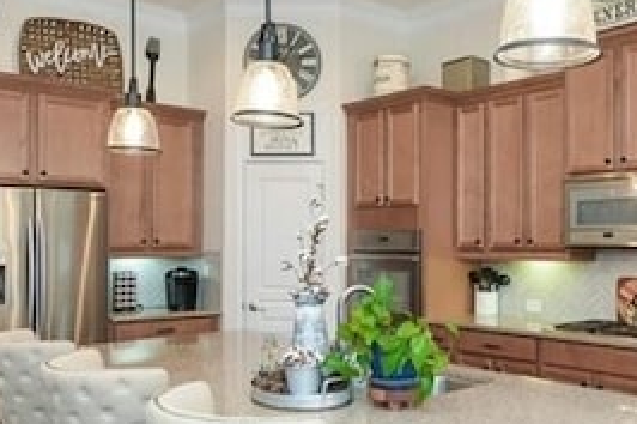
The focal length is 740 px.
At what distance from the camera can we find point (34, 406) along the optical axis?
10.2 feet

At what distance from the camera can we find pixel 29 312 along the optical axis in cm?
478

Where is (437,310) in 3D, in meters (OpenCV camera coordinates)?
(0.80, 0.65, 4.82)

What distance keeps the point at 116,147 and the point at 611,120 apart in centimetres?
251

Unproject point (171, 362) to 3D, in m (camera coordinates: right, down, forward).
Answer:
(-0.59, 0.64, 3.21)

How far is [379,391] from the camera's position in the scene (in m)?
2.22

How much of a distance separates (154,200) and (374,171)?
5.51 feet

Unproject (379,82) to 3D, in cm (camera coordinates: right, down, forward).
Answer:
(47, -92, 540)

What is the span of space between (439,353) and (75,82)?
4.27m

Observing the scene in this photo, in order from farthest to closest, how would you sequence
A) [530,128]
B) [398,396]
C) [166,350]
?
[530,128], [166,350], [398,396]

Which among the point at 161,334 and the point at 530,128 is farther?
the point at 161,334

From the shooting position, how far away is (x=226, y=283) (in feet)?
18.4

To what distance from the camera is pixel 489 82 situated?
16.6ft

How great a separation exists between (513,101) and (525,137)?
0.85ft

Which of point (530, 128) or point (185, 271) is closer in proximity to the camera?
point (530, 128)

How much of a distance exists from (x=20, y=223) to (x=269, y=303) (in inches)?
65.6

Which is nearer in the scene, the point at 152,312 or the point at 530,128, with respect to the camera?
the point at 530,128

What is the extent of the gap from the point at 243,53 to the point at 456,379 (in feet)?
12.1

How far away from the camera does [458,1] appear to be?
5.41 meters

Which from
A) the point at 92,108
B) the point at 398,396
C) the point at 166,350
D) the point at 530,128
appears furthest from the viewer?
the point at 92,108

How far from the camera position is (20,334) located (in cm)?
362

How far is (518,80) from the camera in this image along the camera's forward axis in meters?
4.59

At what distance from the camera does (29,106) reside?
511 cm
